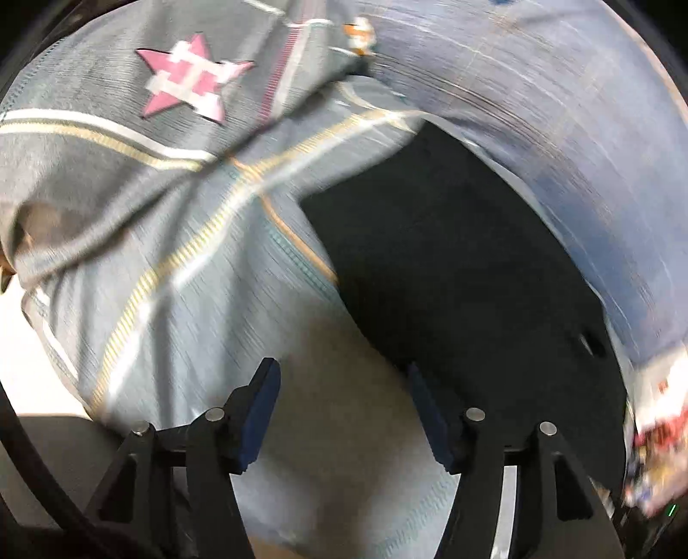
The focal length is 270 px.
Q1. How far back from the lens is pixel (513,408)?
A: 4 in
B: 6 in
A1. B

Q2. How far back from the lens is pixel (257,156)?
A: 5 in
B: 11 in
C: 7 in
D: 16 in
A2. C

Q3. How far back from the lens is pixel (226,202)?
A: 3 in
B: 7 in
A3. B

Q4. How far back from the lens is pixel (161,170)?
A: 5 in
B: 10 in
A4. A

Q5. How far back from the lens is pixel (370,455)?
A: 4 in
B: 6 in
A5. B

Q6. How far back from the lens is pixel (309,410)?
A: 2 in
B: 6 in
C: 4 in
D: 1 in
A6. B

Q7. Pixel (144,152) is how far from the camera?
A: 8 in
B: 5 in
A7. B

